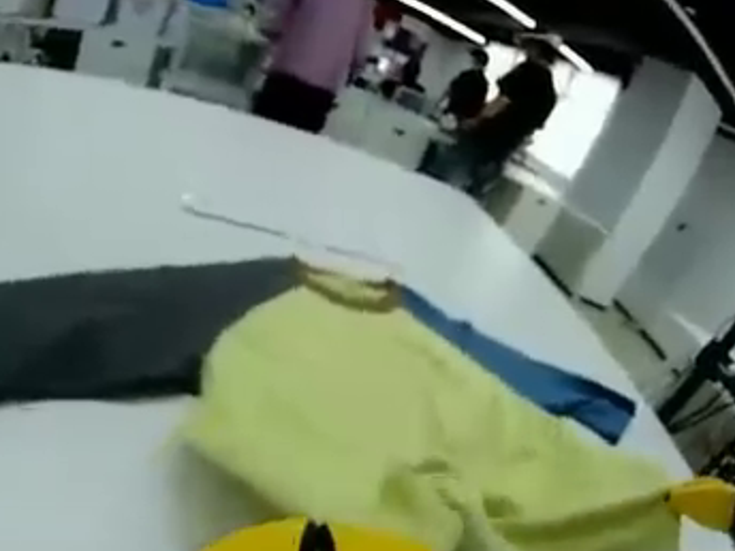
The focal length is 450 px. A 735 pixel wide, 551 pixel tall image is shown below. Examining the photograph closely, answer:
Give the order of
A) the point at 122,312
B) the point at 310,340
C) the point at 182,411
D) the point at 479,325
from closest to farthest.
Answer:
the point at 182,411, the point at 122,312, the point at 310,340, the point at 479,325

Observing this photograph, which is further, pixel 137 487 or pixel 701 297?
pixel 701 297

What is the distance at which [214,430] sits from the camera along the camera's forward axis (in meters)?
0.240

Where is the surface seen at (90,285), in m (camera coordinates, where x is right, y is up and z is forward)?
(-0.211, -0.003, 0.302)

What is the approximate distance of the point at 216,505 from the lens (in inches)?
8.25

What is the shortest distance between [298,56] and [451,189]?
1.071 metres

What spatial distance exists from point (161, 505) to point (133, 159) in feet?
1.579

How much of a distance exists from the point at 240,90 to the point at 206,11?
18.90 inches

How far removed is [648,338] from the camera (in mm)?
4304

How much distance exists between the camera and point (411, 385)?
0.356 metres

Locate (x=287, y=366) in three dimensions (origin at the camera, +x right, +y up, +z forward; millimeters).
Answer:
(-57, -65, 316)

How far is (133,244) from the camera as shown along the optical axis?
1.222 feet

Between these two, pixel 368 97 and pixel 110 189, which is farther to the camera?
pixel 368 97

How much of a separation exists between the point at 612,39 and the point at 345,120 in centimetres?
388.8

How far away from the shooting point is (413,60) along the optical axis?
4.672m

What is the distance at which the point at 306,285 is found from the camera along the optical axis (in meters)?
0.439

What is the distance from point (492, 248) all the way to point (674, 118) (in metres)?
4.060

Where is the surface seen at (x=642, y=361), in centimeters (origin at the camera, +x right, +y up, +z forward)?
(253.7, -69.8, 354.9)

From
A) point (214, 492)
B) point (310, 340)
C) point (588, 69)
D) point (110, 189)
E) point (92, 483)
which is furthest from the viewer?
point (588, 69)

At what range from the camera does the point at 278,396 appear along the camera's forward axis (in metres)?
0.280

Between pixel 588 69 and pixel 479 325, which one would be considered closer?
pixel 479 325

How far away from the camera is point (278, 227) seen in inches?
20.89

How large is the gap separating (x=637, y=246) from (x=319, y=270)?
4629mm
